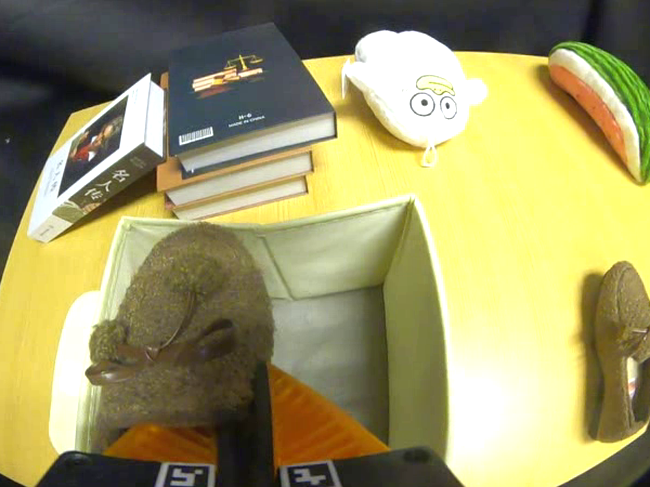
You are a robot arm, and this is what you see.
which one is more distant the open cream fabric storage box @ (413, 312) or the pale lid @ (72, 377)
the pale lid

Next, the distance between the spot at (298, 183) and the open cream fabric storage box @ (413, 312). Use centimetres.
approximately 24 centimetres

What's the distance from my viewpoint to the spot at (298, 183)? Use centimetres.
approximately 40 centimetres

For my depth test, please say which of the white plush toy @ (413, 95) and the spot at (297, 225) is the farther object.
the white plush toy @ (413, 95)

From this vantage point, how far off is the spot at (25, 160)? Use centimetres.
approximately 62 centimetres

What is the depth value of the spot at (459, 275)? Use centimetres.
approximately 36 centimetres

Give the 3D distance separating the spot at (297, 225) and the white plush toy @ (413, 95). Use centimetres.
approximately 28 centimetres

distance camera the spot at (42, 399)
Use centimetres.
approximately 30 centimetres

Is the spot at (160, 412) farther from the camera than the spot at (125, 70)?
no

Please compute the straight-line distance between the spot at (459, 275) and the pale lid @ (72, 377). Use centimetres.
approximately 47 centimetres

